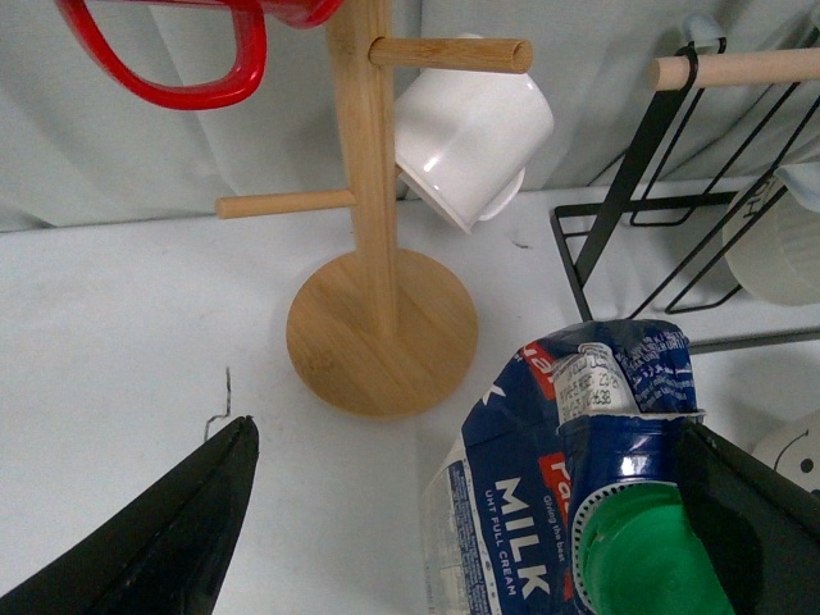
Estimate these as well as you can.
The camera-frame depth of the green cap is 10 cm.
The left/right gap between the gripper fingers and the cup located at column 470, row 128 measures 2 cm right.
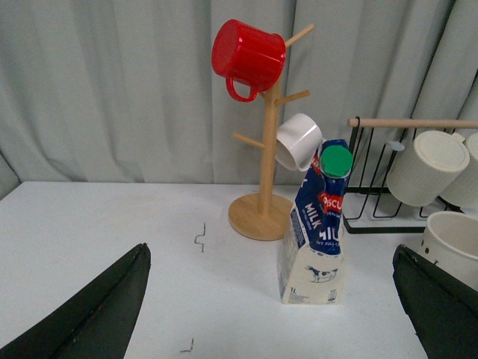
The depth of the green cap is 29 cm.
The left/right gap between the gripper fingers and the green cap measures 9 cm right.
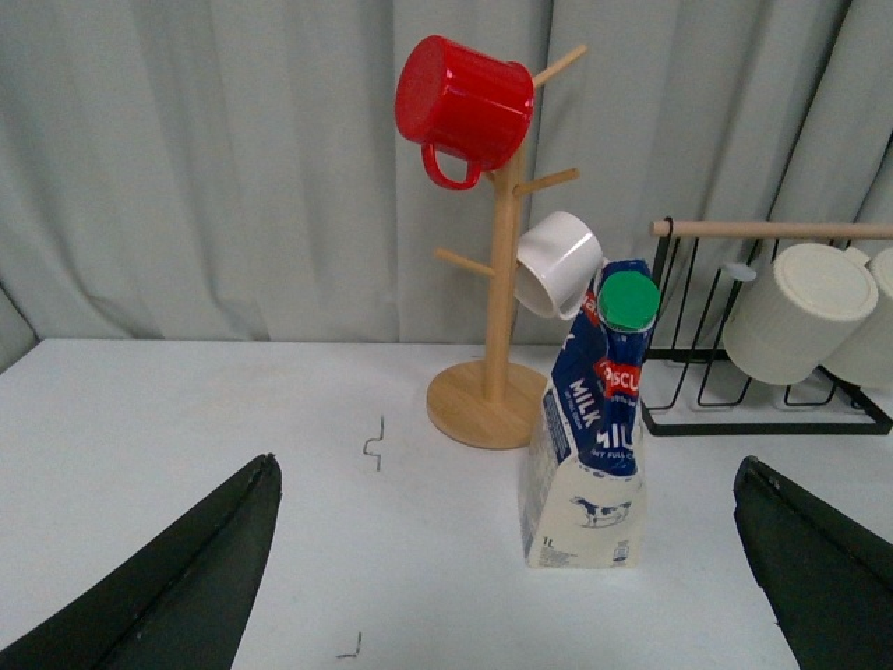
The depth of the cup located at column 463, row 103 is 34 cm.
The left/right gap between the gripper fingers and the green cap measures 9 cm right.
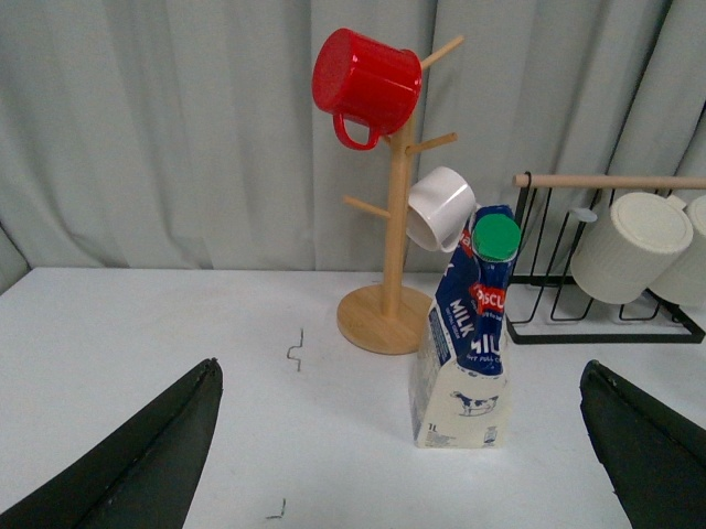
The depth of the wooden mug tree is 52 cm.
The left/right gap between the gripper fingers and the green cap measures 9 cm right.
